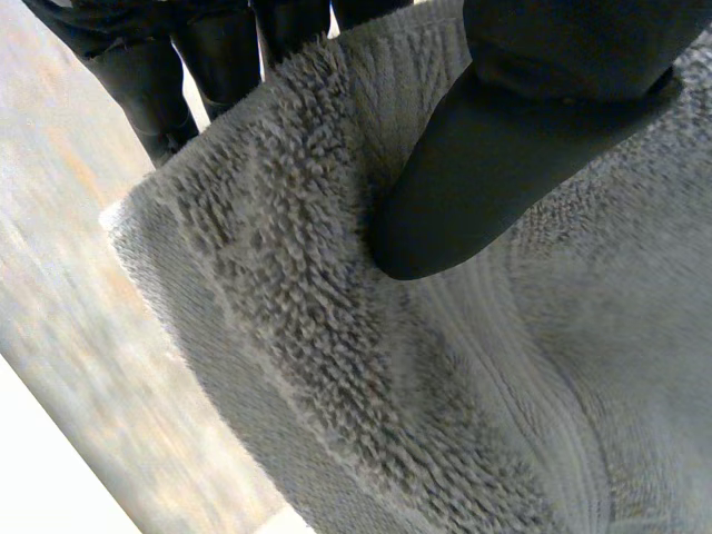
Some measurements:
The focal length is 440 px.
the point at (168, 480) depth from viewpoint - 25.1 inches
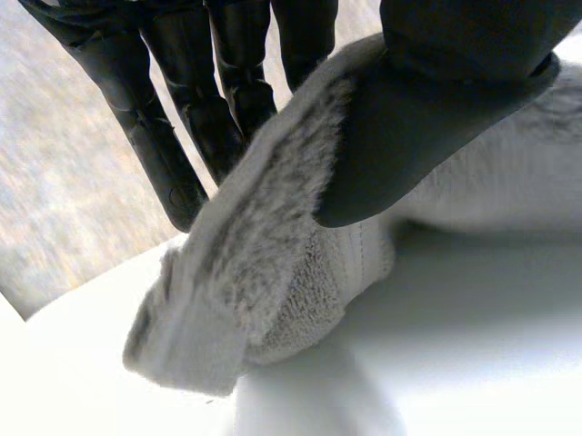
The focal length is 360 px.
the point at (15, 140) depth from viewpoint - 20.2 inches
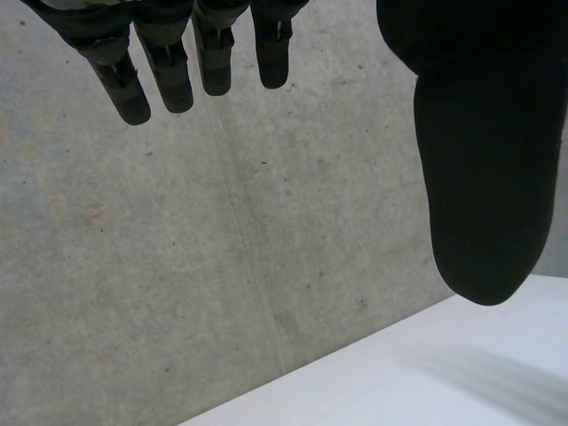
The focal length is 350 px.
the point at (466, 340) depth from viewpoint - 25.3 inches
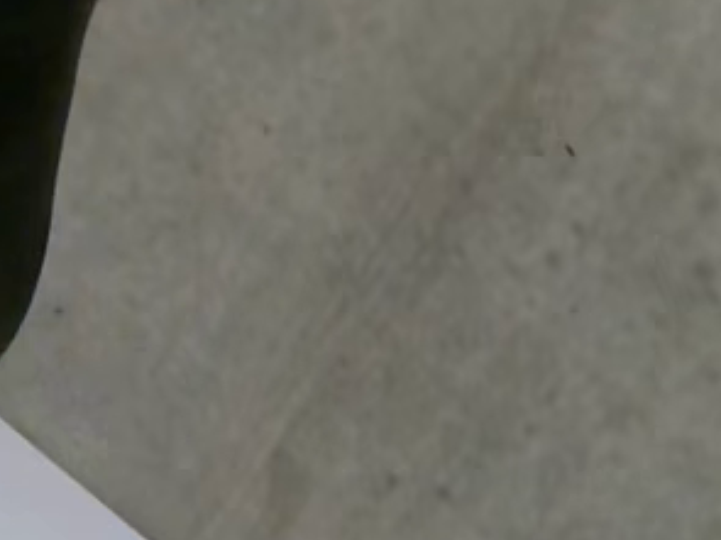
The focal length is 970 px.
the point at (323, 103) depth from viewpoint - 29.6 inches
